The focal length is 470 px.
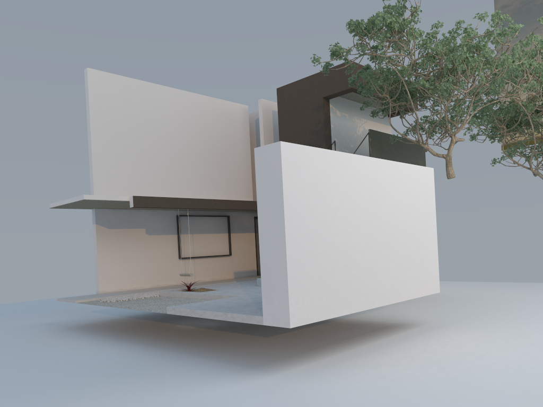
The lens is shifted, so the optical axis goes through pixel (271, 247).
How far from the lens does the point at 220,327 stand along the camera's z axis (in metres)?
9.99

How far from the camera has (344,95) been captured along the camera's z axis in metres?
13.6

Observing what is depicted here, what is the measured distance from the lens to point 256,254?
16006mm

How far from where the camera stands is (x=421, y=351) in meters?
7.00

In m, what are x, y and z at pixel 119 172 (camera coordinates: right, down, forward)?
(-4.07, -2.01, 12.50)

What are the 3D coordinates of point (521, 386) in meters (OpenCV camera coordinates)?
(2.76, 1.53, 5.16)

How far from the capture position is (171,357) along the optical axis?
741cm

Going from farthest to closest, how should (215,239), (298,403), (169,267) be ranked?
1. (215,239)
2. (169,267)
3. (298,403)

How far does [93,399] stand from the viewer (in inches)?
216

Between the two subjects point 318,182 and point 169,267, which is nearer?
point 318,182

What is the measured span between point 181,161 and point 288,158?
857cm

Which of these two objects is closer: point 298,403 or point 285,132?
point 298,403

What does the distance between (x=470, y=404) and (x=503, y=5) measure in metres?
22.3

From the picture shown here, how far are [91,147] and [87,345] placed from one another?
5583 mm

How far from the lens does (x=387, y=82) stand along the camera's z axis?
10.1 m

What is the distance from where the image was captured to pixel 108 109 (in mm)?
12354

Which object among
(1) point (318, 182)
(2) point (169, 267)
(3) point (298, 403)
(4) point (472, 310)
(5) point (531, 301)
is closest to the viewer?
(3) point (298, 403)

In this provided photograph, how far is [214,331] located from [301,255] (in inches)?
163

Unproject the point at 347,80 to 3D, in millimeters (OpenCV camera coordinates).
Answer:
(2030, -4470, 12492)

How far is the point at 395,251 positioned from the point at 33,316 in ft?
35.7

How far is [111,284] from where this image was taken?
1224 cm

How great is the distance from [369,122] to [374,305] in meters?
9.05

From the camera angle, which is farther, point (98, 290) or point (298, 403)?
point (98, 290)
